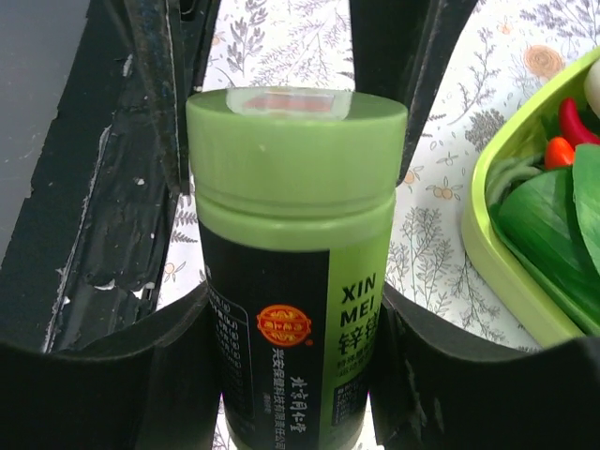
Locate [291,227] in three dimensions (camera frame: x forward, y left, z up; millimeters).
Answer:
(77, 2, 0)

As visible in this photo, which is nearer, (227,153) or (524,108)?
(227,153)

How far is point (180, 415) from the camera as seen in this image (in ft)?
0.274

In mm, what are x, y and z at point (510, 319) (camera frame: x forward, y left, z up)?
(284, -164, -70)

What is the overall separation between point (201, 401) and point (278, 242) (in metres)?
0.054

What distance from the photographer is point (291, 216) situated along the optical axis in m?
0.076

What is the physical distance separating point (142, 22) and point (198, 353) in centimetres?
7.7

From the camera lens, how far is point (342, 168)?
74mm

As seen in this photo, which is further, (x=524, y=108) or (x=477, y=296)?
(x=477, y=296)

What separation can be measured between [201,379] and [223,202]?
5.1 cm

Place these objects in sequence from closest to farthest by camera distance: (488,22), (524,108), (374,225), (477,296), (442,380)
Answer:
(442,380) < (374,225) < (524,108) < (477,296) < (488,22)

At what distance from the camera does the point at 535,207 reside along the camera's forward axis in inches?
7.88

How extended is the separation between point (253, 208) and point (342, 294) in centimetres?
2.9

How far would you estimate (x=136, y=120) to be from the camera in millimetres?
341

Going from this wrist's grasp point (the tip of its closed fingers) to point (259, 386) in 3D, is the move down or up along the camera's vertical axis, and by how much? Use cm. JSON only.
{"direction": "down", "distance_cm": 2.3}

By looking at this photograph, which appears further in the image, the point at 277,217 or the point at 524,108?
the point at 524,108

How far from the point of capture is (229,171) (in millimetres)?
76

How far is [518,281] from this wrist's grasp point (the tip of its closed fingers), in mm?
144

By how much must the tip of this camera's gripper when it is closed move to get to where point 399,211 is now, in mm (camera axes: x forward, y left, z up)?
(163, -86, 34)

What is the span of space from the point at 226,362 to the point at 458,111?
332 mm

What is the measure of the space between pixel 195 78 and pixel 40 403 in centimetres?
36.1

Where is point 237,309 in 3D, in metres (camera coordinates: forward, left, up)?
(0.090, 0.015, -0.020)

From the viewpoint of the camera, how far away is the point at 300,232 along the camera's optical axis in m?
0.077

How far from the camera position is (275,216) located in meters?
0.077

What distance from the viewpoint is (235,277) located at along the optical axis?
0.087 m

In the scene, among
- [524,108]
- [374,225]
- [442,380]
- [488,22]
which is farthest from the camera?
[488,22]

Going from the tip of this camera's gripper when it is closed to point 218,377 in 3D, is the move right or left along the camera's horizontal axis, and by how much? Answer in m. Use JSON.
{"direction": "left", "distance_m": 0.025}
